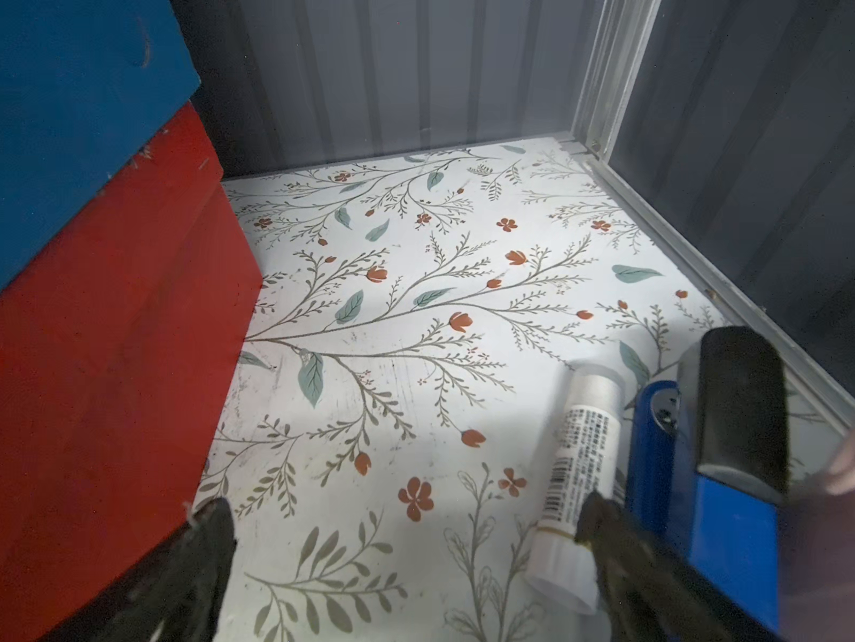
**If you want to line up with the white tube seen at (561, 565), is it a left or a right move?**
Right, that's it.

**Vertical offset of the white tube w.r.t. gripper axis, tool frame. Round it.**
5 cm down in the tool frame.

**i need the depth for the white tube
Round it.**
Close to 13 cm.

